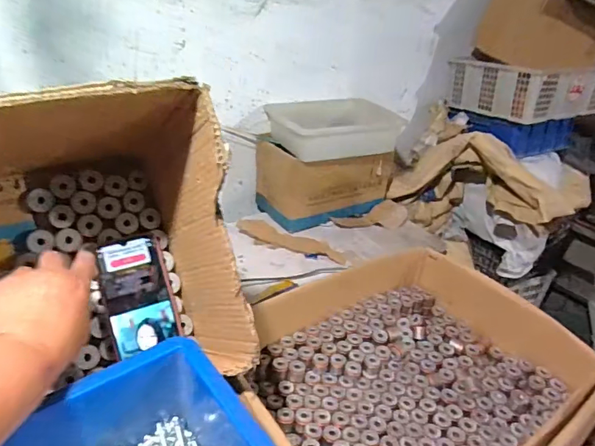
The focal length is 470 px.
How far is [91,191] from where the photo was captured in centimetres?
56.2

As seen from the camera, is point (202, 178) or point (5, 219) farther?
point (5, 219)

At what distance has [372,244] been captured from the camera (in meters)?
1.34

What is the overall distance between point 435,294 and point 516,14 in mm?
1061

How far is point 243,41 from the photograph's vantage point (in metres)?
1.21

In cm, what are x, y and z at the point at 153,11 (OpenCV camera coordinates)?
(-31.9, -47.1, 103.9)

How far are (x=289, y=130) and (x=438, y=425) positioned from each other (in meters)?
0.83

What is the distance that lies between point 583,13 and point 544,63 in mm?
174

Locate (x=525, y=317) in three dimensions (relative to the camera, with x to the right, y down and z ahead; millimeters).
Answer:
(356, 148, 738)

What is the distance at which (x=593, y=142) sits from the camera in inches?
84.15

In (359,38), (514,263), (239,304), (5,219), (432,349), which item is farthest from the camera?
(514,263)

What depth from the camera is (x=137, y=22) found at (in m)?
1.02

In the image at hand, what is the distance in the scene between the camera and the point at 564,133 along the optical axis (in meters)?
1.79

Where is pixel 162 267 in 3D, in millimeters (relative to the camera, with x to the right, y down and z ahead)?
(-167, 55, 578)

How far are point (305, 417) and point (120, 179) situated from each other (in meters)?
0.39

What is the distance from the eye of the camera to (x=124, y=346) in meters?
0.54

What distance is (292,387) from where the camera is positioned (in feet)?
2.13

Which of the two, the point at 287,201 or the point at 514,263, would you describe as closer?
the point at 287,201

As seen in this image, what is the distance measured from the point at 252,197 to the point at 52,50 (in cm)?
68.1

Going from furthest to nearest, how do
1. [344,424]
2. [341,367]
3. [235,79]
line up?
[235,79] > [341,367] > [344,424]

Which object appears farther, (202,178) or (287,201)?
(287,201)

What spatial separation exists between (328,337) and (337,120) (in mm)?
883

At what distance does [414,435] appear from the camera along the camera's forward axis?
0.61 m
